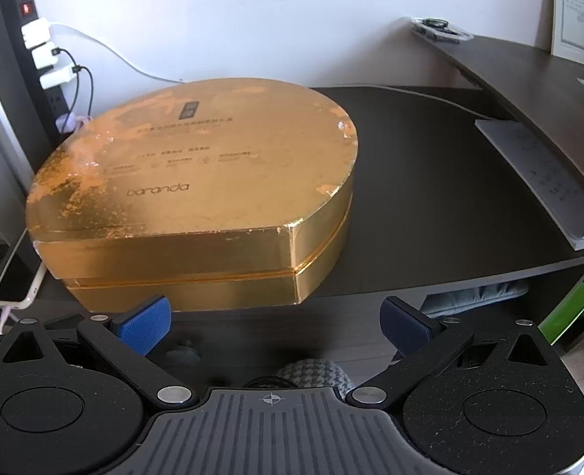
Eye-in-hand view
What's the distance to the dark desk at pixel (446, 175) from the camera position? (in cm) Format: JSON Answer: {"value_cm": 40.2}
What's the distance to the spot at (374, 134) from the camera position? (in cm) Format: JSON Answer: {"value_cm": 47.5}
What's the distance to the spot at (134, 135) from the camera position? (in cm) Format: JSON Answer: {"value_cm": 32.5}
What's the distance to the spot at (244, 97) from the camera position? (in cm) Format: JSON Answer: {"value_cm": 37.1}
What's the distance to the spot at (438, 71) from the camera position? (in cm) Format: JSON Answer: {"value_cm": 57.7}
